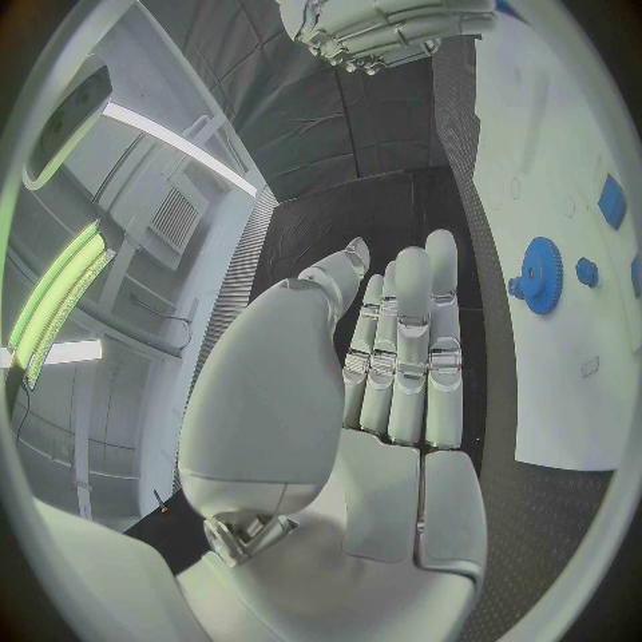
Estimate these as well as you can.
Prompt: Depth reading at the spot at (189, 289)?
A: 2.70 m B: 1.47 m C: 4.95 m D: 9.07 m
Response: B

Prompt: Find the real distance, not the image one, between the spot at (257, 198) and the spot at (348, 145).
A: 1.93 m B: 1.09 m
Response: B

Prompt: From this vantage point, how far off is the spot at (300, 141)?
A: 0.35 m B: 1.51 m C: 0.56 m D: 0.92 m
Response: D

Prompt: How much distance separates the camera from the spot at (284, 220)?
A: 0.71 m B: 1.25 m C: 0.40 m
Response: B

Prompt: The spot at (348, 145): more than 2 m from the lens or not?
A: No B: Yes
Response: A

Prompt: Tell me if the spot at (257, 198) is farther away than the spot at (353, 209).
A: Yes B: No
Response: A

Prompt: Tell me how far it is between the spot at (353, 209) and the spot at (300, 141).
A: 1.03 m B: 2.10 m C: 0.51 m
Response: C

